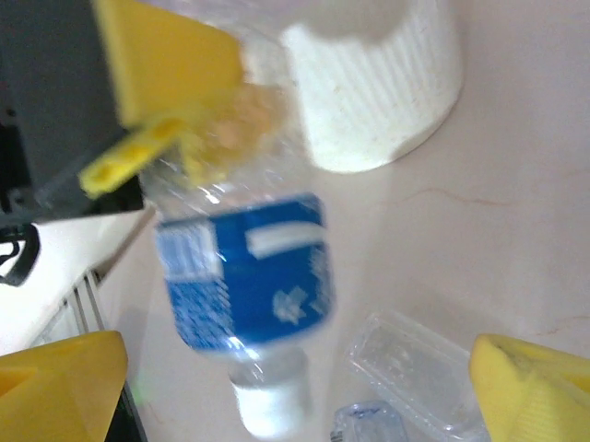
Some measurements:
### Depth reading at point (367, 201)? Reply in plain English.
I'd estimate 39.2 cm.

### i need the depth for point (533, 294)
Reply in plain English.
26.8 cm, roughly.

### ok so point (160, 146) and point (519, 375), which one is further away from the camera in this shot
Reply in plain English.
Point (160, 146), I'd say.

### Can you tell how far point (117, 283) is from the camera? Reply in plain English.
Maybe 60.4 cm.

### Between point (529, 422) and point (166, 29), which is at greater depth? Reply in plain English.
Point (166, 29) is the farther one.

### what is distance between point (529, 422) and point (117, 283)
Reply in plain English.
It comes to 63.6 cm.

